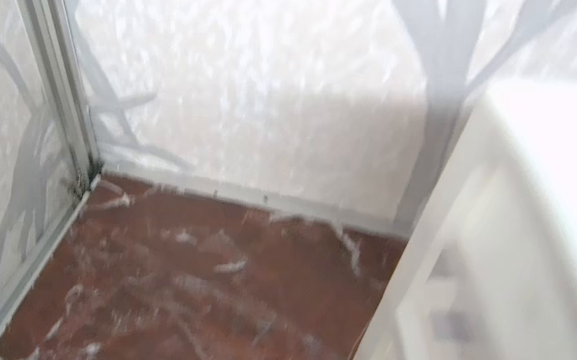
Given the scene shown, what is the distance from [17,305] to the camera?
36.4cm

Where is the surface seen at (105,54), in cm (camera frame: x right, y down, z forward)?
(-19.7, -12.7, 43.7)

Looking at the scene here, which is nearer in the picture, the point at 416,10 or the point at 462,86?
the point at 416,10

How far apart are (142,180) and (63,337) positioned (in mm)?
197

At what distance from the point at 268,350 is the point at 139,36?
30.8 centimetres

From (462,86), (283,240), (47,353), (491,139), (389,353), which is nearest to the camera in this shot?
(491,139)

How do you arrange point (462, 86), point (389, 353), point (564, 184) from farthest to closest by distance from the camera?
point (462, 86) → point (389, 353) → point (564, 184)

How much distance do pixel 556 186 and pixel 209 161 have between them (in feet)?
1.302

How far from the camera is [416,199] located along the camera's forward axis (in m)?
0.505

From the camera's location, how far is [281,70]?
43.0 centimetres

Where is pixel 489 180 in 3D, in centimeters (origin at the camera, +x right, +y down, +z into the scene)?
(7.3, 0.1, 19.0)

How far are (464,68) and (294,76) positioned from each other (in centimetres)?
14.0

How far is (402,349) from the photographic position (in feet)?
0.812

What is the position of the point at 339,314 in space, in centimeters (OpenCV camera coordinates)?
(4.1, 11.5, 41.4)

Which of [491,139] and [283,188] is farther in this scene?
[283,188]

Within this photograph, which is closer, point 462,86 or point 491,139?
point 491,139

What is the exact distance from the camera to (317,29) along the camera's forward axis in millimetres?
401

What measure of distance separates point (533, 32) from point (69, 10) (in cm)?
40.6

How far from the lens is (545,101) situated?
19.3 cm

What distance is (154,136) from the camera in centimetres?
50.1

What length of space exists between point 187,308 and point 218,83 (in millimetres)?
214

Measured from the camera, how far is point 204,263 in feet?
1.407

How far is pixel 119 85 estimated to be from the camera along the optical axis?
46.0 cm
